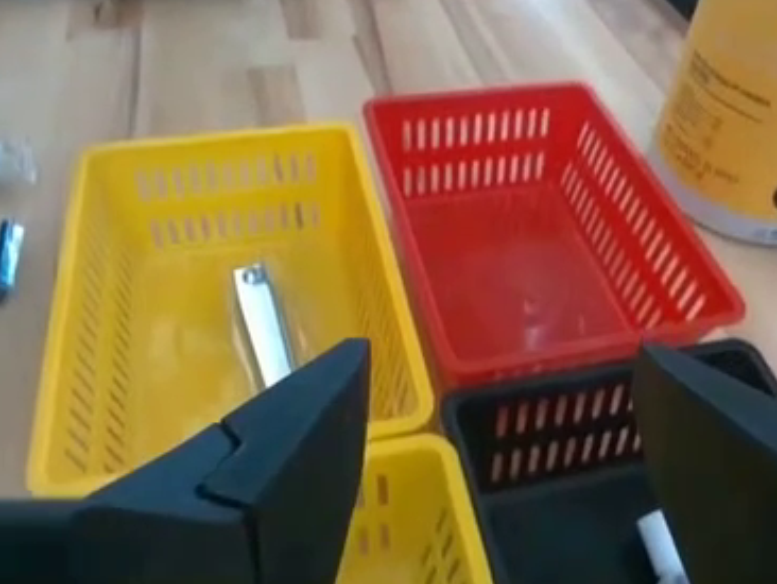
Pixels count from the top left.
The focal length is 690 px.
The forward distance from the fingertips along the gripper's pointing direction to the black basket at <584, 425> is 10.4 centimetres.
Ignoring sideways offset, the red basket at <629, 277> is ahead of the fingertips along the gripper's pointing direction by 18.8 centimetres.
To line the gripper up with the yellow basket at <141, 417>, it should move 12.8 centimetres left and 9.5 centimetres down.
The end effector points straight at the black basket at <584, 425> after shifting 3.5 centimetres right and 8.4 centimetres down.
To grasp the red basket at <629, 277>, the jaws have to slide right.
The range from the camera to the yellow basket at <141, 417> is 25.9 centimetres.
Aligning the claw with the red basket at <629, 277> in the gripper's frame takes 6.8 centimetres right and 6.4 centimetres down.
